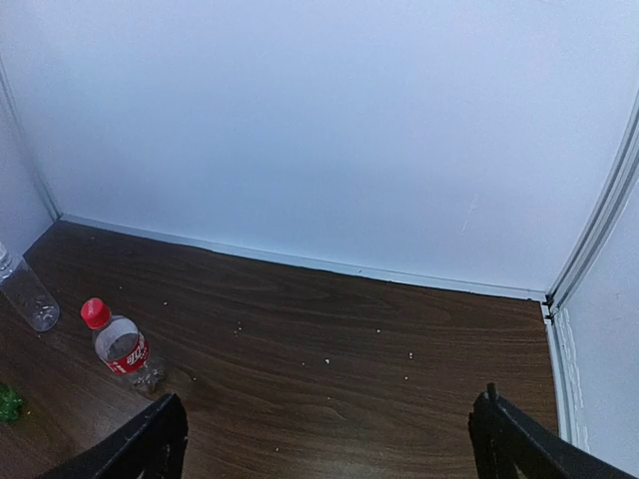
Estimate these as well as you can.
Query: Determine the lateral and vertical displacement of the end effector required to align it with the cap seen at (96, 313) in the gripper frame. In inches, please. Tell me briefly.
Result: Move 9.5 inches left and 4.1 inches down.
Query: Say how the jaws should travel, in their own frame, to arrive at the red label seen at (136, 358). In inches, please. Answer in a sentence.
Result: The gripper should go 8.8 inches left, 7.0 inches down and 7.5 inches forward.
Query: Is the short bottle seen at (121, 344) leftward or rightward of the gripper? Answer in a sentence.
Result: With the gripper as reference, the short bottle seen at (121, 344) sits to the left.
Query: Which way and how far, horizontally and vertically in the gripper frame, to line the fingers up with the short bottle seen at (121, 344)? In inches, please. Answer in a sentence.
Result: It's 9.1 inches left and 6.0 inches down in the gripper's frame.
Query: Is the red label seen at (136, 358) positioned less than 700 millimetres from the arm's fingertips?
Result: yes
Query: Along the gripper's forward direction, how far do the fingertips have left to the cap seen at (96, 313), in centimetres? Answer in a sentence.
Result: The fingertips would come level with the cap seen at (96, 313) after a forward move of 17.4 centimetres.
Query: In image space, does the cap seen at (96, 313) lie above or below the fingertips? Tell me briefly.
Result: In the shot, the cap seen at (96, 313) is above the fingertips.
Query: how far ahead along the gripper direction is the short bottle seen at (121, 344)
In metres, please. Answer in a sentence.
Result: The approach depth from the fingertips to the short bottle seen at (121, 344) is about 0.182 metres.
